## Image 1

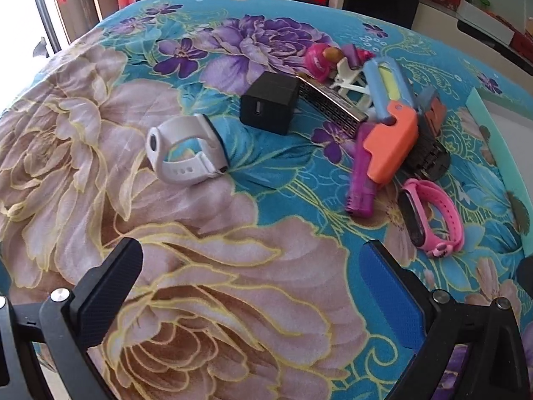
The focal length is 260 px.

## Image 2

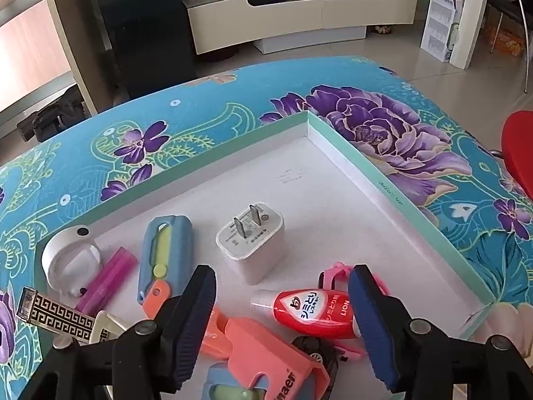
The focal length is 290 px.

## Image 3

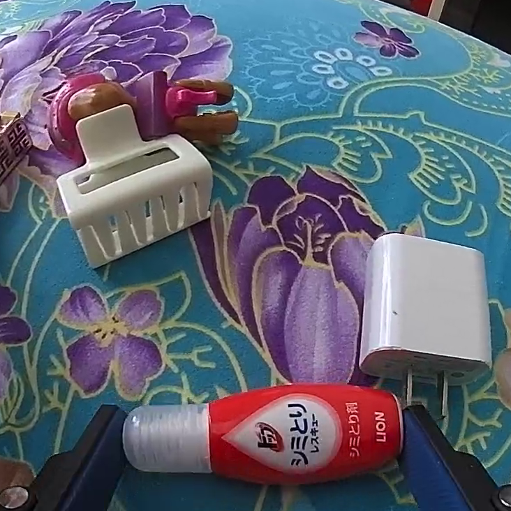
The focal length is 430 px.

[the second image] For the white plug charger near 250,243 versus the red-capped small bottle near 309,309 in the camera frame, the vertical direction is up.
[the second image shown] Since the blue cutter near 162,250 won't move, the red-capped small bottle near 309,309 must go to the left in the image to meet it.
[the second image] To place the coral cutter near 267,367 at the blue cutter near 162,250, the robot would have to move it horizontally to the left in the image.
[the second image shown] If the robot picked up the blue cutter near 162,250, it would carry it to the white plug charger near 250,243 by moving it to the right in the frame.
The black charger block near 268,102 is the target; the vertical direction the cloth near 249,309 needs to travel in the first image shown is up.
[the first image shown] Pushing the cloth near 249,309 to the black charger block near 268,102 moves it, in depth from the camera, farther
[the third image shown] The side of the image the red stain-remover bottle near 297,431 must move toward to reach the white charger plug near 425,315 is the right.
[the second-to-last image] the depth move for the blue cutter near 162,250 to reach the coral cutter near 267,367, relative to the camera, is closer
